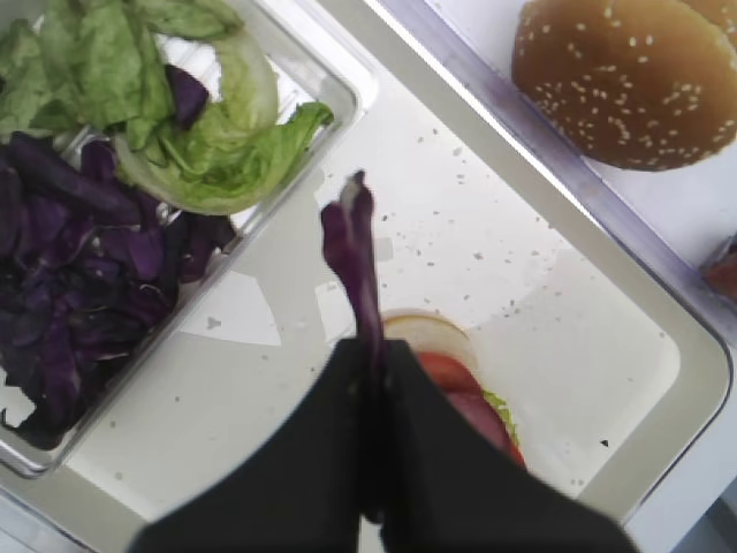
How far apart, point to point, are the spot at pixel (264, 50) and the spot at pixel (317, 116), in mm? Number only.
39
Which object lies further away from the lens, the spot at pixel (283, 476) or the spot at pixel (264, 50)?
spot at pixel (264, 50)
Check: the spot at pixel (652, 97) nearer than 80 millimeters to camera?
No.
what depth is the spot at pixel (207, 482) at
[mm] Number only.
270
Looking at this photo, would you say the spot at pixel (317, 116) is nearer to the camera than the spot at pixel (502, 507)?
No.
